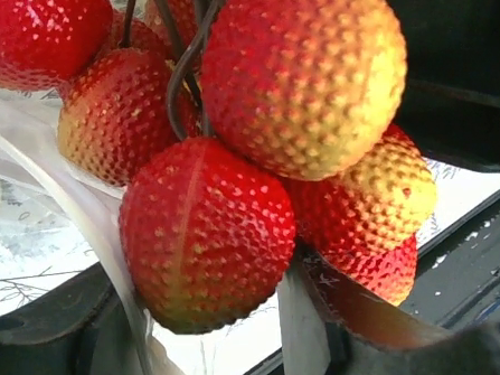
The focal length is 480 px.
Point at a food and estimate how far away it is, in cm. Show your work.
Pixel: (206, 215)
Edges: (169, 148), (245, 315)
Size in pixels = √((245 - 169)² + (315 - 148)²) = 183 px
Real size ≈ 3.8 cm
Depth = focal length × real size / size in pixels = 480 × 3.8 / 183 = 10.0 cm
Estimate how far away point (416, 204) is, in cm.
11.2
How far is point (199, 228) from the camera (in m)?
0.09
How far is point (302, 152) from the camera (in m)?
0.09
